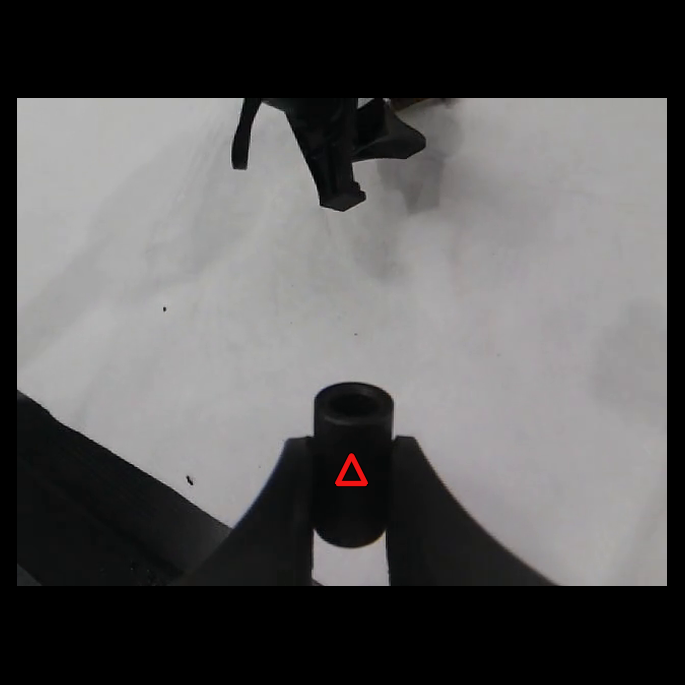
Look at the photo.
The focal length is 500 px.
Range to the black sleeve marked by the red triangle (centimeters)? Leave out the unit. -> 10.2
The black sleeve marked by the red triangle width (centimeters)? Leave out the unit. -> 1.6
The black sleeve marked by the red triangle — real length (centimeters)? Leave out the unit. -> 3.5
